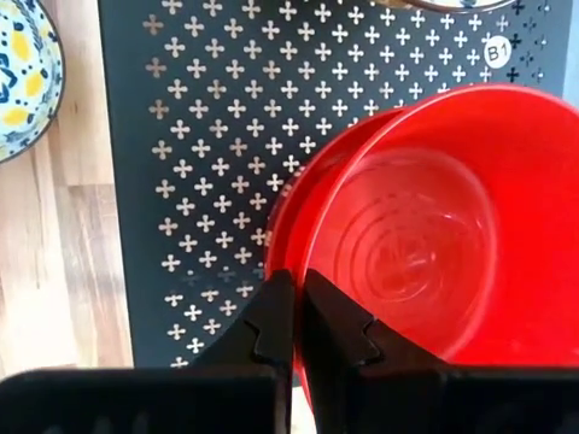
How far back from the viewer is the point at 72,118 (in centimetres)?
27.9

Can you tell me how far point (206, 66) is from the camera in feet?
0.52

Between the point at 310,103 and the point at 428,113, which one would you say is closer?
the point at 428,113

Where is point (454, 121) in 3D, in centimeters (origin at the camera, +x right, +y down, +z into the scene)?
(5.1, -3.0, 12.6)

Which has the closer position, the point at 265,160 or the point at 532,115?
the point at 532,115

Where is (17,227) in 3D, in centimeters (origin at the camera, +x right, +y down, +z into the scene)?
(-20.7, 0.8, 28.0)

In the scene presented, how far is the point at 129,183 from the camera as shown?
0.506 feet

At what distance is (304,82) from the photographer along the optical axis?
176mm

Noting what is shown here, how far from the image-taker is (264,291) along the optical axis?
8.9 cm

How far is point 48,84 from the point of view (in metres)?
0.24

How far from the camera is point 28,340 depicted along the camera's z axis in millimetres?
305

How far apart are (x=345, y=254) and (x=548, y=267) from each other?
7.3cm

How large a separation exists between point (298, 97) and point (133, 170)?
79 mm

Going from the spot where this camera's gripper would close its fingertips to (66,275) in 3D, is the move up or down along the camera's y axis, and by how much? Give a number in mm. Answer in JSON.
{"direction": "down", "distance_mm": 29}

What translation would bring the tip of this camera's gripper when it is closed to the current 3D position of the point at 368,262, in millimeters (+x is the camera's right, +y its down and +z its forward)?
(26, -3, 31)

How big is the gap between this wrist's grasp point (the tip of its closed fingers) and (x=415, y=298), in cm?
6.0

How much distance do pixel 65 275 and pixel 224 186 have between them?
8.38 inches

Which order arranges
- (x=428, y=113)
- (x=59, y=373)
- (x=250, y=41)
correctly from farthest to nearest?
(x=250, y=41)
(x=428, y=113)
(x=59, y=373)

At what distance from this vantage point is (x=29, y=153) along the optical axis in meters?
0.27

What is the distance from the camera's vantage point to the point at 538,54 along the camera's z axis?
0.21 meters

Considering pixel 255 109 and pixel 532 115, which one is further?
pixel 255 109

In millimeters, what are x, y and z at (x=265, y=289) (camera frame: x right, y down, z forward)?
(-6, 17, 89)

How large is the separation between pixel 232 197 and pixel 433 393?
0.14 metres

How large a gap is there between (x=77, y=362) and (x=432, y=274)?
0.31 meters

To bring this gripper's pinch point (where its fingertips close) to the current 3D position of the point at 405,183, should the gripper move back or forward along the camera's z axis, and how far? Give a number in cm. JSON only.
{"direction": "forward", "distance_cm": 3.2}

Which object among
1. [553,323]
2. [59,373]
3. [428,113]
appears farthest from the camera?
[553,323]

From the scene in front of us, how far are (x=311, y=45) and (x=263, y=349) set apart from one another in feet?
0.49
